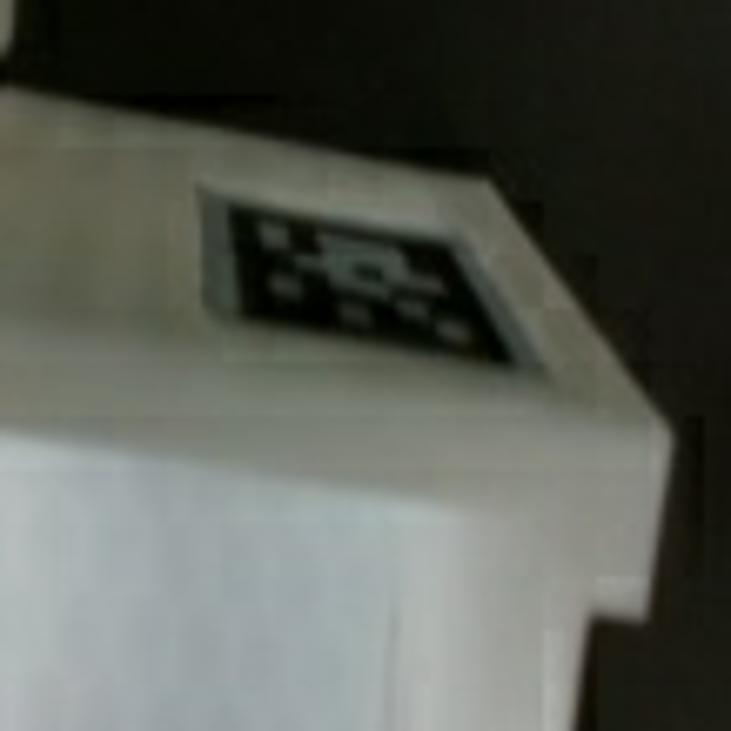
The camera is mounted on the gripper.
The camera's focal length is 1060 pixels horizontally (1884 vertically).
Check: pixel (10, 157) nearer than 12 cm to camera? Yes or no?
Yes
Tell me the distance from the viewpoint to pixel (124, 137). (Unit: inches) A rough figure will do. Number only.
4
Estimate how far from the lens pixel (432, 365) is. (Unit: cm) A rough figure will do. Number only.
7
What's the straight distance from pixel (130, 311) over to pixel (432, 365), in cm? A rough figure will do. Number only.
2
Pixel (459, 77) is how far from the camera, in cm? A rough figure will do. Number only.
11
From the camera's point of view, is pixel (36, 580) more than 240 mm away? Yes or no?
No
